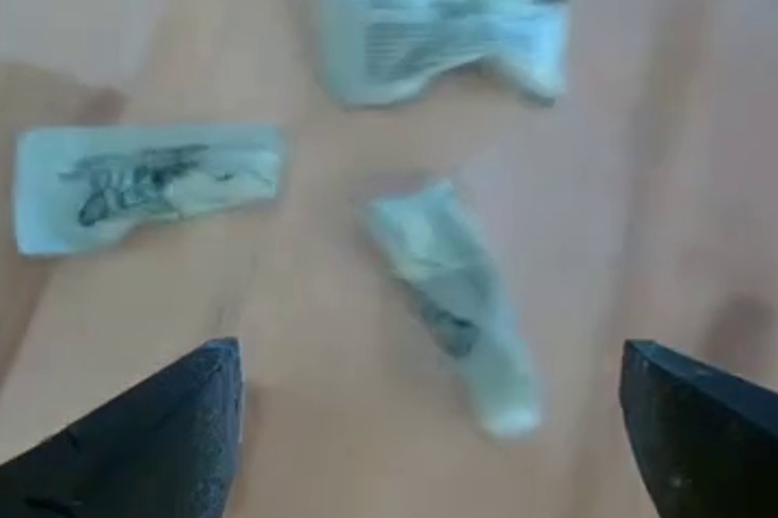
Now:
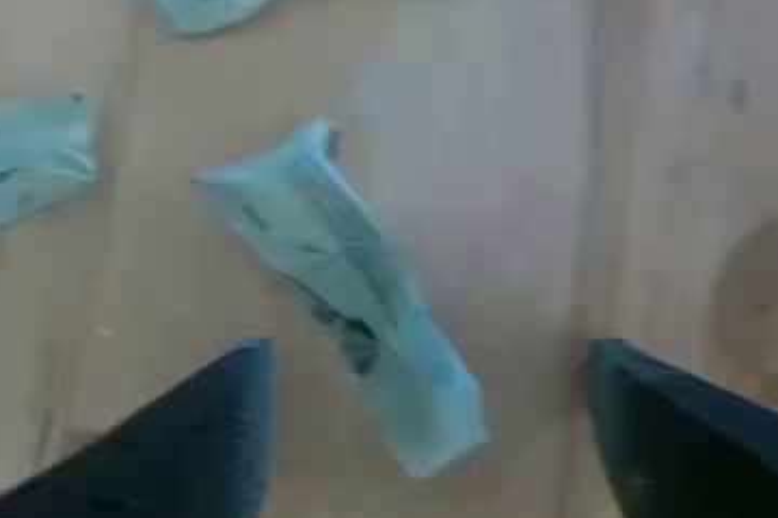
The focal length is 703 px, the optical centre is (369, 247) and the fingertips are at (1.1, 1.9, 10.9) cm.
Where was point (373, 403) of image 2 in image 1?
[464, 379]
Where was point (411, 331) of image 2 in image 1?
[498, 330]
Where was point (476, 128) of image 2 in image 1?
[549, 202]
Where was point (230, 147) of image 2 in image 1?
[374, 188]
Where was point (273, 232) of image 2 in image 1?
[409, 250]
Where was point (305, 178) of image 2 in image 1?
[442, 215]
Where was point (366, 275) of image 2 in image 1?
[470, 288]
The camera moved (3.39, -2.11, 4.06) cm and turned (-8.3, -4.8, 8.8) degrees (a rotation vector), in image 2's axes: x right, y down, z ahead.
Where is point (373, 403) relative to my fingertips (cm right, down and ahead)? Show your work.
Same point in image 1: (464, 379)
Lens distortion: small
Corrected for the turn = (464, 379) rotated by (8.3, 4.8, -8.8) degrees = (534, 257)
Disparity in x = 534 - 373 = 161 px
Pixels from centre = 534 - 369 = 165 px
Depth = (focal length · move right - pixels from centre · move ahead) / disparity = (703 · 3.39 - 165 · 4.06) / 161 = (2383.17 - 669.9) / 161 = 1713.27 / 161 = 10.6 cm
Right of the camera = (x - centre x) · depth / focal length = (373 - 369) · 10.6 / 703 = 0.1 cm
Down from the camera = (y - centre y) · depth / focal length = (403 - 247) · 10.6 / 703 = 2.4 cm
Offset = (right, down, depth) - fingertips = (0.1, 2.4, 10.6) - (1.1, 1.9, 10.9) = (-1.0, 0.5, -0.3) cm
Between the fingers? yes
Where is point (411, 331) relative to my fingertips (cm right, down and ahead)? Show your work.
Same point in image 1: (498, 330)
Lens distortion: small
Corrected for the turn = (498, 330) rotated by (8.3, 4.8, -8.8) degrees = (563, 203)
Disparity in x = 563 - 411 = 152 px
Pixels from centre = 563 - 369 = 194 px
Depth = (focal length · move right - pixels from centre · move ahead) / disparity = (703 · 3.39 - 194 · 4.06) / 152 = (2383.17 - 787.64) / 152 = 1595.53 / 152 = 10.5 cm
Right of the camera = (x - centre x) · depth / focal length = (411 - 369) · 10.5 / 703 = 0.6 cm
Down from the camera = (y - centre y) · depth / focal length = (331 - 247) · 10.5 / 703 = 1.3 cm
Offset = (right, down, depth) - fingertips = (0.6, 1.3, 10.5) - (1.1, 1.9, 10.9) = (-0.5, -0.6, -0.4) cm
Between the fingers? yes
